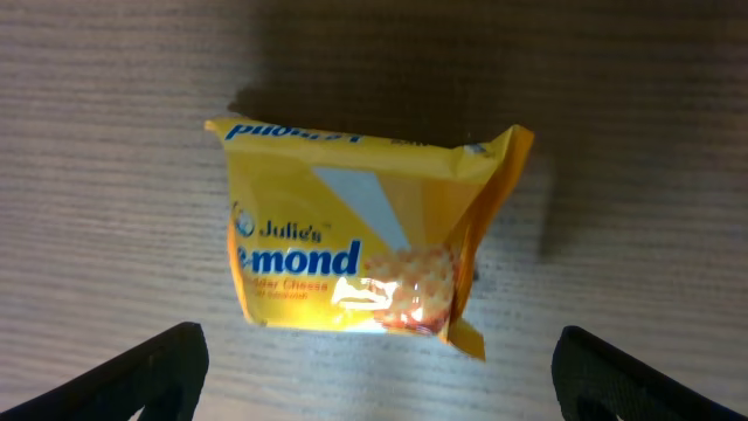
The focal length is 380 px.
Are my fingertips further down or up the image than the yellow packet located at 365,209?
down

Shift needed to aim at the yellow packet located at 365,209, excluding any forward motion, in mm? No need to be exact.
left 2, up 36

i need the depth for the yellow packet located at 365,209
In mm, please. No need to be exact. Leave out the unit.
84

